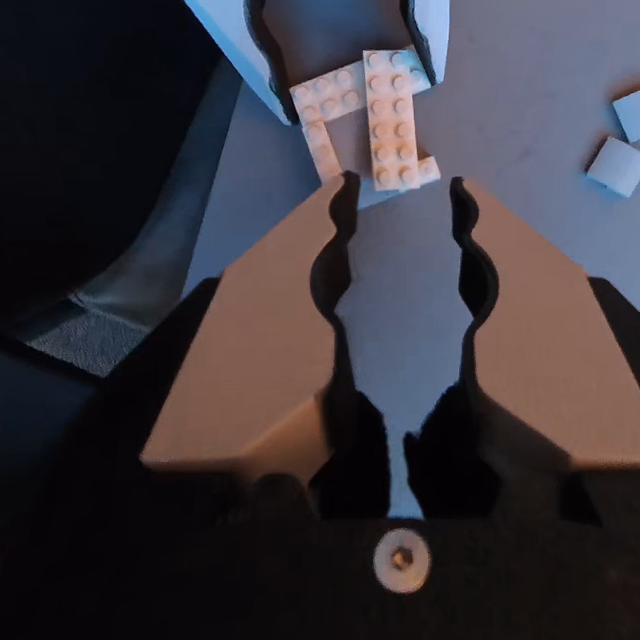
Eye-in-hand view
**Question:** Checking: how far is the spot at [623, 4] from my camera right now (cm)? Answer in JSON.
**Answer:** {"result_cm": 13.8}

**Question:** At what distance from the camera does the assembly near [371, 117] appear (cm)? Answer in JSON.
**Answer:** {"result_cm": 15.8}

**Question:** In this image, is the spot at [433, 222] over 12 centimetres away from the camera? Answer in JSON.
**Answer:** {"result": true}

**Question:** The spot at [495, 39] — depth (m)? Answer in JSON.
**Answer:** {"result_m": 0.151}

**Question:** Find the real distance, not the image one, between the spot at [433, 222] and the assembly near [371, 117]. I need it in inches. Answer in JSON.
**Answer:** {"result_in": 1.7}

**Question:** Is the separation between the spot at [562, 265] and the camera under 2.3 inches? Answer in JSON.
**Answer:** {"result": false}

